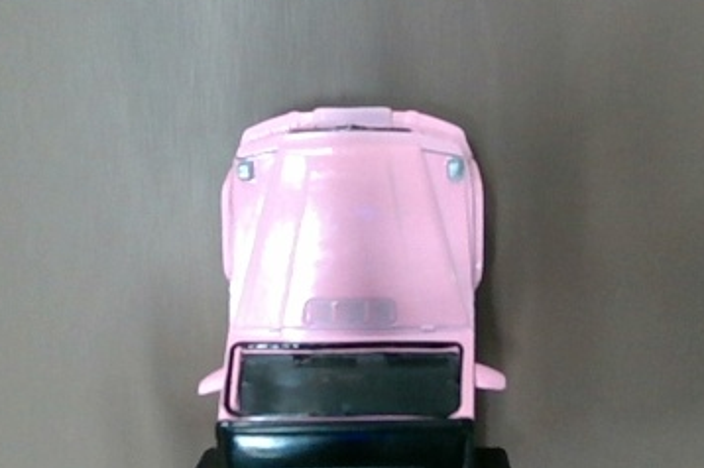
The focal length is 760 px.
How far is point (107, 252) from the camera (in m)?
0.167
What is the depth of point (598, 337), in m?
0.170
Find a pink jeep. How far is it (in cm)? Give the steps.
Pixel: (349, 205)
Opposite edges: (349, 108), (352, 415)
Span in pixels = √((352 − 349)² + (415 − 108)²) = 307 px
Actual span ≈ 5.5 cm
Distance from the camera = focal length × actual span ÷ span in pixels = 760 × 5.5 ÷ 307 = 13.6 cm
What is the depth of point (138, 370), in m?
0.170
